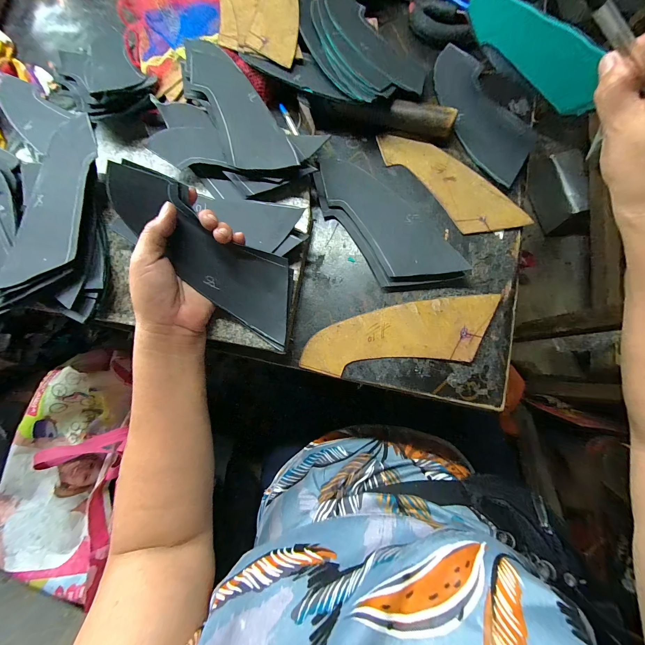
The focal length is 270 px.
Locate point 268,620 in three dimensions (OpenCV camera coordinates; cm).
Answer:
(-3.7, 20.3, 18.5)

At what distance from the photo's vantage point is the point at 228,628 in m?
0.18

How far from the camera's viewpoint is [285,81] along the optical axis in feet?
1.02

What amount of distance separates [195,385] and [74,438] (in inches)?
14.65

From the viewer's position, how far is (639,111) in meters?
0.18

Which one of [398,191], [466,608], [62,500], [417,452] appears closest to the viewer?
[466,608]

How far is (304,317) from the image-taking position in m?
0.29

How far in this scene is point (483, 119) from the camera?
31.7 centimetres

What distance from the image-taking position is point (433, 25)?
333mm

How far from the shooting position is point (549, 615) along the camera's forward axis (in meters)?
0.16

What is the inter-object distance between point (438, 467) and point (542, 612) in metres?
0.16

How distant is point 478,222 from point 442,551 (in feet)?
0.99

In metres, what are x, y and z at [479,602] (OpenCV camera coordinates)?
(0.098, 0.175, 0.170)

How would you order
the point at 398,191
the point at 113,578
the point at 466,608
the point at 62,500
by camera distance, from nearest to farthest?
the point at 466,608 < the point at 113,578 < the point at 398,191 < the point at 62,500

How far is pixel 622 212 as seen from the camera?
0.21 m

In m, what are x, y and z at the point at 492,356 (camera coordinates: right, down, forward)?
(0.166, 0.033, 0.264)

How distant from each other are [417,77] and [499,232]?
19.5 centimetres

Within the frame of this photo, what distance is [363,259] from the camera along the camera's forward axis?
0.30 m

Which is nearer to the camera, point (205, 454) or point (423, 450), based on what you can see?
point (205, 454)

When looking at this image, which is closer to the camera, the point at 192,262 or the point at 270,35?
the point at 192,262

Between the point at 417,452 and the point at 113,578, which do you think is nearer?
the point at 113,578

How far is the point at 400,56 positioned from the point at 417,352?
1.128ft

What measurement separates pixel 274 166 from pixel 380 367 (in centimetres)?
23.5
